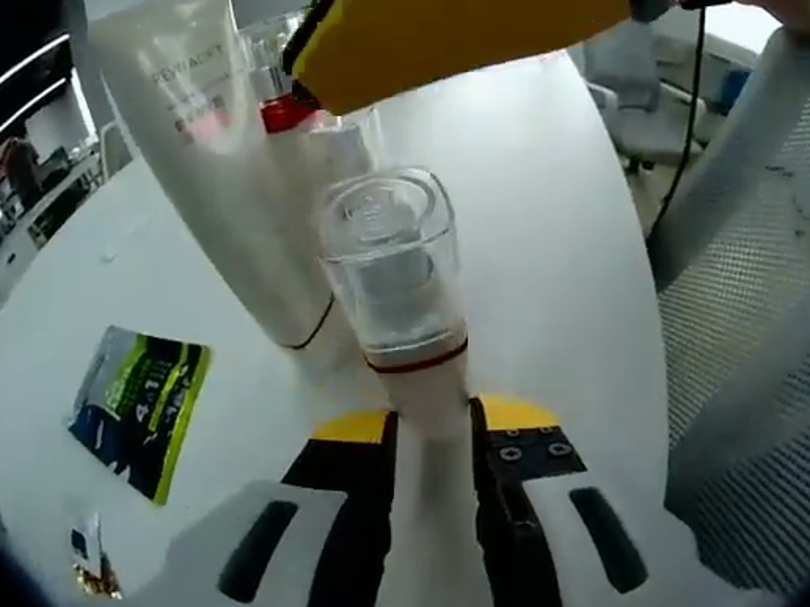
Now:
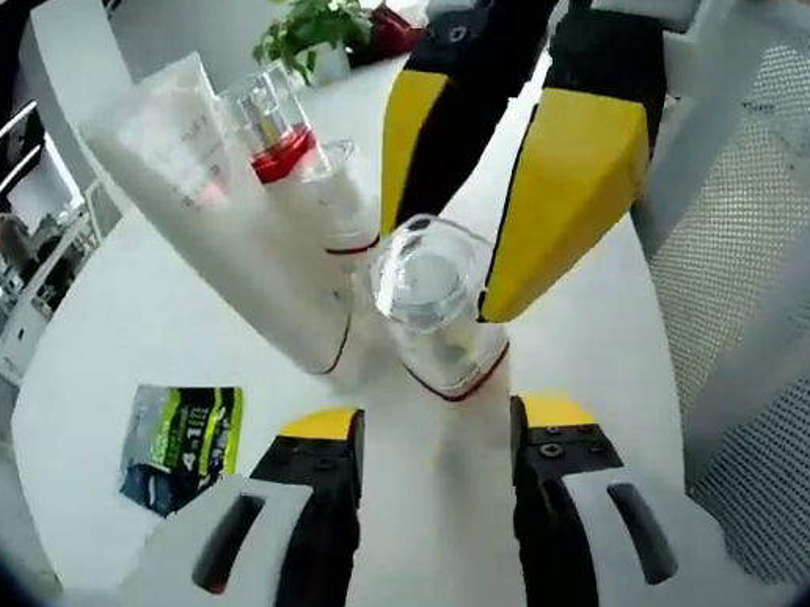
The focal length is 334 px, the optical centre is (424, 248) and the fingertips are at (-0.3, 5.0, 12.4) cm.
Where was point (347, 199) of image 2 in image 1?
[356, 162]
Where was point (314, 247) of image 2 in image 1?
[311, 209]
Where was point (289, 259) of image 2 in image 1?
[280, 217]
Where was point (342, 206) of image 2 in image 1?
[349, 168]
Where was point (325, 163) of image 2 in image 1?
[339, 120]
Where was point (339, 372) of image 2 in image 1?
[312, 350]
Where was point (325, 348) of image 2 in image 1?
[301, 323]
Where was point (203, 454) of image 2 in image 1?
[157, 408]
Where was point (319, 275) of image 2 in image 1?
[309, 242]
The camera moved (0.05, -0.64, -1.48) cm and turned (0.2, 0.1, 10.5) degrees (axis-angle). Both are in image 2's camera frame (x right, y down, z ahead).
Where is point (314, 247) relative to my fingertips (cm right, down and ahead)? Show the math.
Same point in image 1: (311, 209)
Lens distortion: small
Corrected for the turn = (311, 209) rotated by (-0.2, -0.1, -10.5) degrees = (305, 231)
Parallax in y = 231 - 247 = -16 px
Pixels from centre = 231 - 248 = -17 px
Depth = (focal length * move down - pixels from centre * move ahead) / parallax = (334 * (-0.64) - (-17) * (-1.48)) / (-16) = (-213.76 - 25.16) / (-16) = -238.92 / (-16) = 14.9 cm
Right of the camera ~ -5.1 cm
Down from the camera ~ -0.1 cm
From the fingertips = (right, down, depth) - fingertips = (-5.1, -0.1, 14.9) - (-0.3, 5.0, 12.4) = (-4.8, -5.1, 2.5) cm
Between the fingers? no
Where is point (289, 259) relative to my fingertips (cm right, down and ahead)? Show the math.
Same point in image 1: (280, 217)
Lens distortion: too large to triangulate
Depth ~ 13.4 cm
Right of the camera ~ -5.7 cm
Down from the camera ~ 0.5 cm
From the fingertips = (right, down, depth) - fingertips = (-5.7, 0.5, 13.4) - (-0.3, 5.0, 12.4) = (-5.4, -4.5, 1.0) cm
Between the fingers? no
